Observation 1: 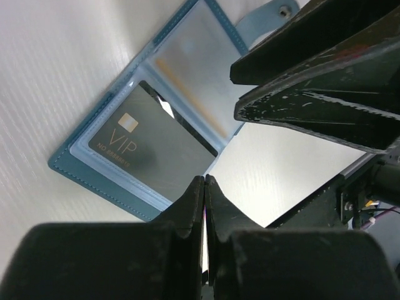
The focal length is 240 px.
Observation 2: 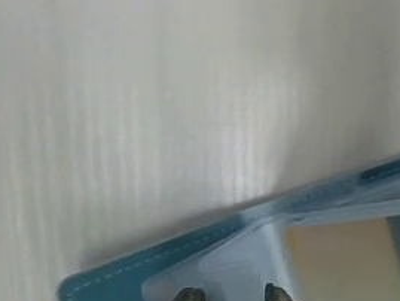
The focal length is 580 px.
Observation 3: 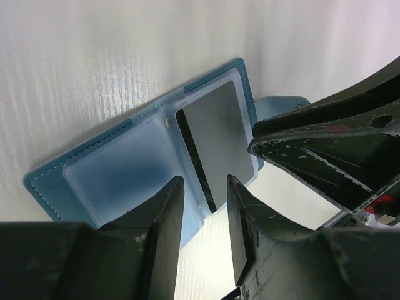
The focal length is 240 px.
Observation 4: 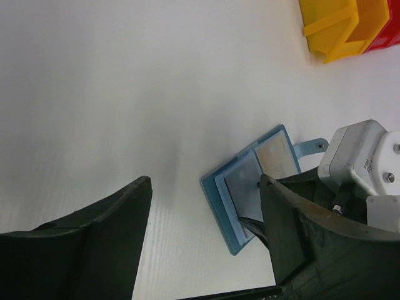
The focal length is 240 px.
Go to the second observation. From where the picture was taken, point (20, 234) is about 0.16 meters away.
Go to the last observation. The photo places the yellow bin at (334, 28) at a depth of 0.35 meters.
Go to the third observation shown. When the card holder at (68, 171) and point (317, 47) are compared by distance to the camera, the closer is the card holder at (68, 171).
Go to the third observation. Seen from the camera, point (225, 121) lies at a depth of 0.18 meters.
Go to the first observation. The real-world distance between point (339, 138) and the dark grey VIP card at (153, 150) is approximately 0.12 meters.
